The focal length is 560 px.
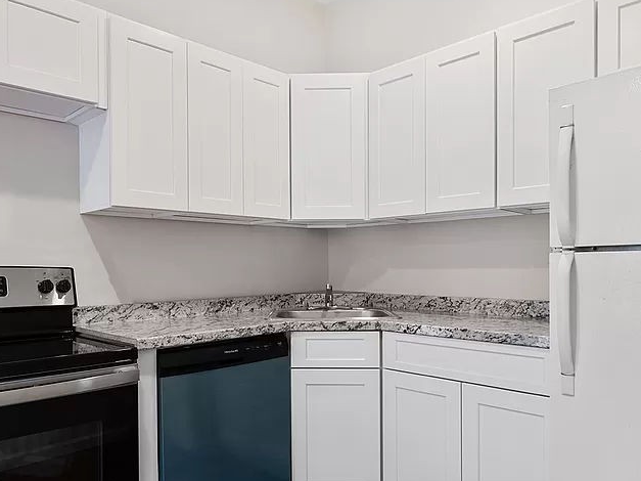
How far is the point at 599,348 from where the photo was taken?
165 cm

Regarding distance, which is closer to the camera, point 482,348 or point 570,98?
point 570,98

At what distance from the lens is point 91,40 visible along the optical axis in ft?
7.04

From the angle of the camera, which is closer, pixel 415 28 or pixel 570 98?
pixel 570 98

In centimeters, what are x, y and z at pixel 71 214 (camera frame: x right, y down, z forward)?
(-108, -11, 240)

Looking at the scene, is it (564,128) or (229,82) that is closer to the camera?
(564,128)

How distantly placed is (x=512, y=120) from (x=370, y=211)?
33.4 inches

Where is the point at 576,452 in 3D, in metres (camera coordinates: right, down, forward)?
(0.77, 0.64, 1.67)

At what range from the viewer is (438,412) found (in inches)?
89.7

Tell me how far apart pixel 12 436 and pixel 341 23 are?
9.75ft

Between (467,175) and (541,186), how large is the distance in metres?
0.35

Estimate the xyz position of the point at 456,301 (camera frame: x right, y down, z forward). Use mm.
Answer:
(698, 317, 2872)

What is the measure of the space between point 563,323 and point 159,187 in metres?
1.63

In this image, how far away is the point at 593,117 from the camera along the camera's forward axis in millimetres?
1690

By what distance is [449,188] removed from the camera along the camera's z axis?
258 centimetres

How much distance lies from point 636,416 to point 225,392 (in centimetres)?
142

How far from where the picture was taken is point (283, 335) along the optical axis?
245 cm

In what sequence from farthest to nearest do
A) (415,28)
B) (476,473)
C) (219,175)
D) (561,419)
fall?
(415,28) → (219,175) → (476,473) → (561,419)

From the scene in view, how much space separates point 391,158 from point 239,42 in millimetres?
1103

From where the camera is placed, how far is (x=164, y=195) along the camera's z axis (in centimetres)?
236

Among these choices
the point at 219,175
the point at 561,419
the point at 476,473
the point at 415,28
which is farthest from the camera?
the point at 415,28

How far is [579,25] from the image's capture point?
2.19 meters

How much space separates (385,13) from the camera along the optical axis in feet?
10.9
